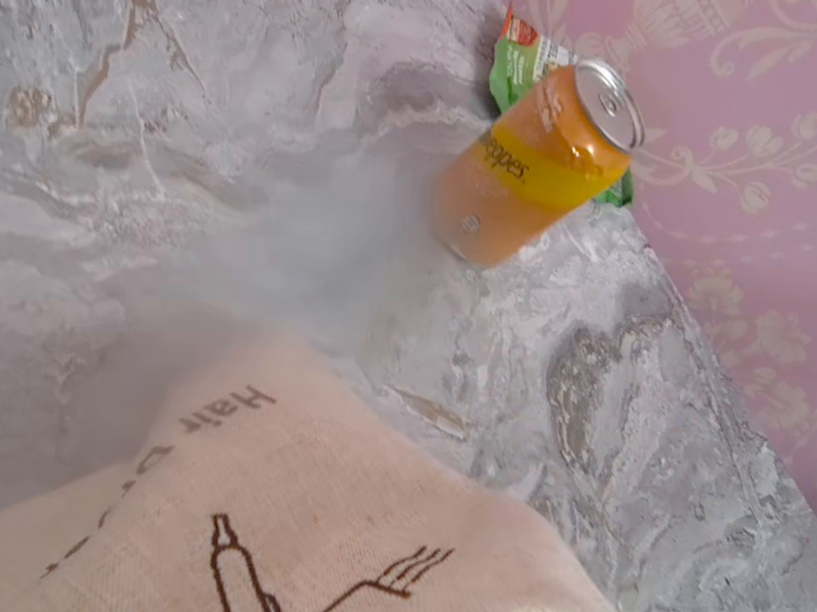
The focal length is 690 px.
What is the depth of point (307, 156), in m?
0.387
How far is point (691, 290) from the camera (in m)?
0.652
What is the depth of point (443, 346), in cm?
39.8
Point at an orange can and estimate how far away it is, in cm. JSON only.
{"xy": [555, 150], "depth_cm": 35.2}
